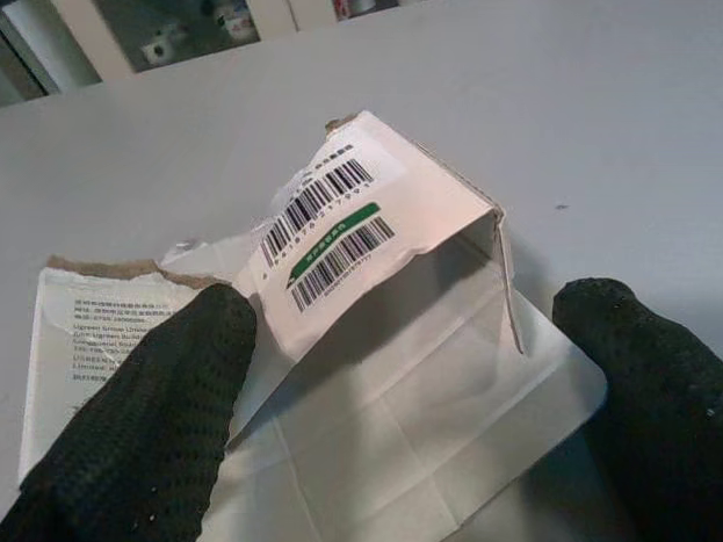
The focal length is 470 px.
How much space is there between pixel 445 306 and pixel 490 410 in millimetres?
24

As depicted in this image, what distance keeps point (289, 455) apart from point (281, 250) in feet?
0.153

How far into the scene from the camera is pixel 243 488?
97mm

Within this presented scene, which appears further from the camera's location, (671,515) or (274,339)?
(274,339)

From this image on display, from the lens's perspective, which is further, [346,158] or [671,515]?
[346,158]

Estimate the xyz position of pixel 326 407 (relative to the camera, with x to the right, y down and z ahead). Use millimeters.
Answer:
(-8, 30, 101)

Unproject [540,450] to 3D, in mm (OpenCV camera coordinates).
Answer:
(31, 31, 80)

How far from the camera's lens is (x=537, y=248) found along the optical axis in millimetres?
128

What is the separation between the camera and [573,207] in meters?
0.136

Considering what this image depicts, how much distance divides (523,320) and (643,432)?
0.102 feet

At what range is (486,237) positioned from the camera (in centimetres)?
9.6

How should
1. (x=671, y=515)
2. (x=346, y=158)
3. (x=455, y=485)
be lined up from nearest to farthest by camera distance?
1. (x=671, y=515)
2. (x=455, y=485)
3. (x=346, y=158)

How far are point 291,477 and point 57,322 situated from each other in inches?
2.92

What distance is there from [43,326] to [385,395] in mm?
89

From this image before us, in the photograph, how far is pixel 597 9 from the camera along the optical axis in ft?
0.731

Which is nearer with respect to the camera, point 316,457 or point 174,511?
point 174,511

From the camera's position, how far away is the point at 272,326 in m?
0.102

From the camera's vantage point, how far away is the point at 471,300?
0.331ft

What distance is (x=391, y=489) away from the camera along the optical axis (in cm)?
8.8

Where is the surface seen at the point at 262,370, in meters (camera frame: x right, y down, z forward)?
(-0.021, 0.021, 0.099)

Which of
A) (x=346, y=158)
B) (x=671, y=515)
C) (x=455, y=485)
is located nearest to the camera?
(x=671, y=515)

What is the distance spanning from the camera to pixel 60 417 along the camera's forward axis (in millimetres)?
105

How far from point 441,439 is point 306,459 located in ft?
0.094
